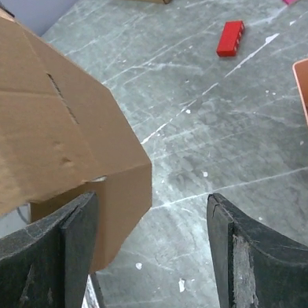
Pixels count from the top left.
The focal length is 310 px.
- How wide is the red block near x=229, y=38 where the fingers would close on it (metres)?
- 0.033m.
- From end to end, how long is the red block near x=229, y=38 (metres)?
- 0.063m.
